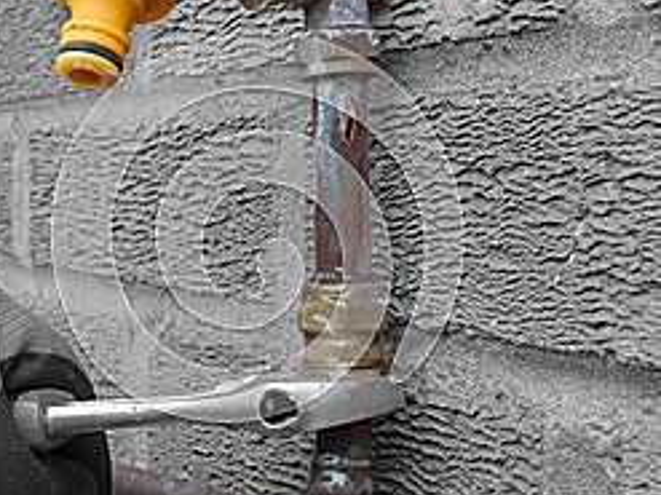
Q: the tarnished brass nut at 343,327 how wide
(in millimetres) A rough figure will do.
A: About 24 millimetres
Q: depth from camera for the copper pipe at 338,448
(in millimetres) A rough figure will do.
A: About 626 millimetres
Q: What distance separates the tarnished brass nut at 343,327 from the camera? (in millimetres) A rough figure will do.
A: About 606 millimetres
